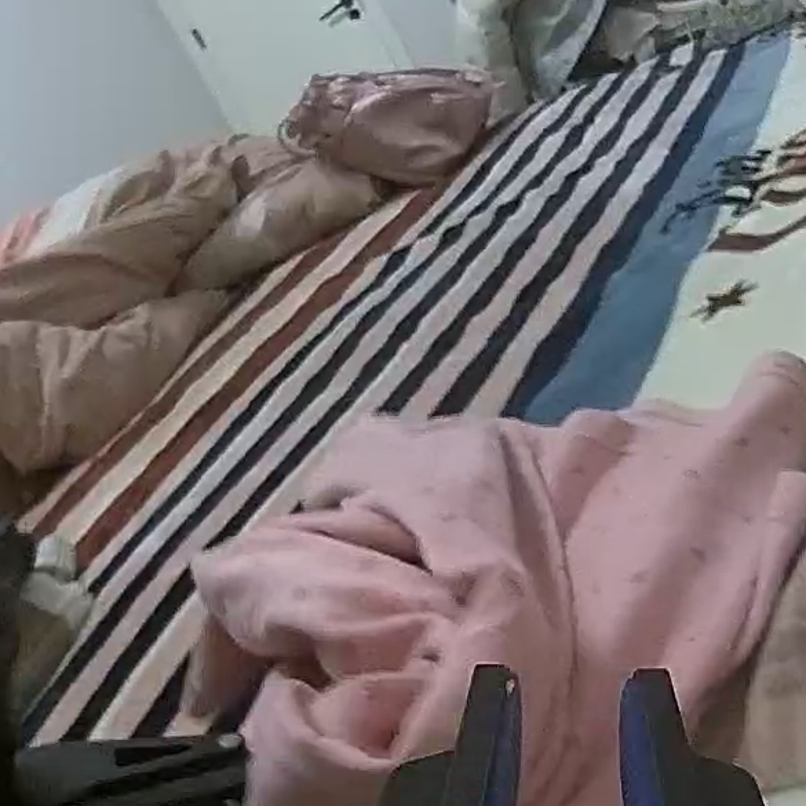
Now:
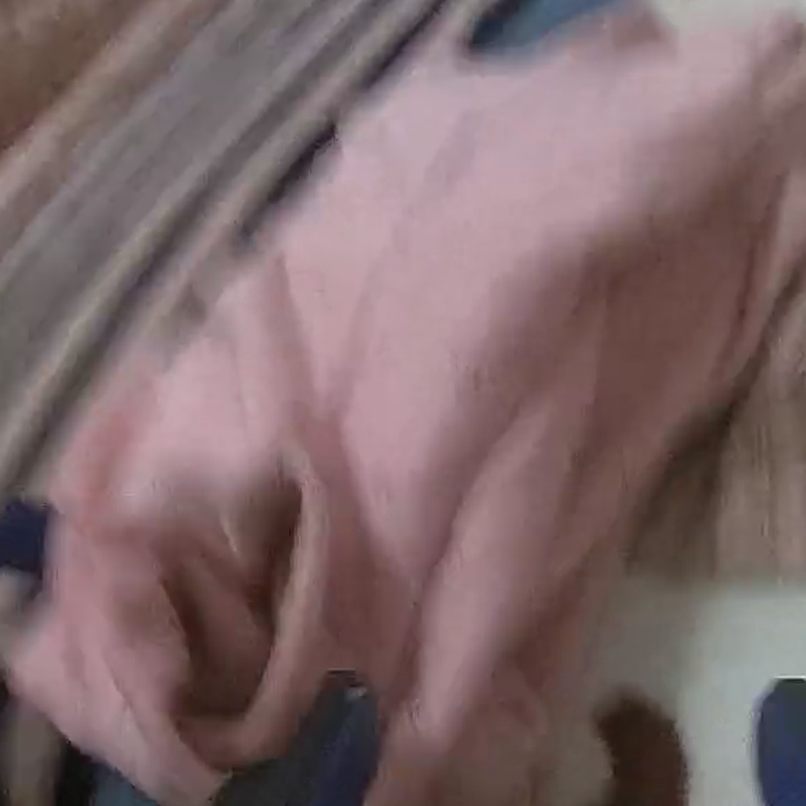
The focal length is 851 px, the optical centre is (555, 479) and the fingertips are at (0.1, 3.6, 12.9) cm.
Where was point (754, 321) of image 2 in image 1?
[767, 590]
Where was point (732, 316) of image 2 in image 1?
[751, 587]
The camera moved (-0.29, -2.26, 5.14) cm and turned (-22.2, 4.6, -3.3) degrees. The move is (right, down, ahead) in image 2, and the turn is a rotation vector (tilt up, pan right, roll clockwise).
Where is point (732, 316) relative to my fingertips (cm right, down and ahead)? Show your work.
In image 1: (751, 587)
Lens distortion: too large to triangulate
Depth by eye ≈ 18.6 cm
Right of the camera ≈ 4.0 cm
Down from the camera ≈ -3.7 cm
Offset = (right, down, depth) - fingertips = (4.0, -3.7, 18.6) - (0.1, 3.6, 12.9) = (3.9, -7.3, 5.7) cm
Would the fingertips close on that exact spot? no
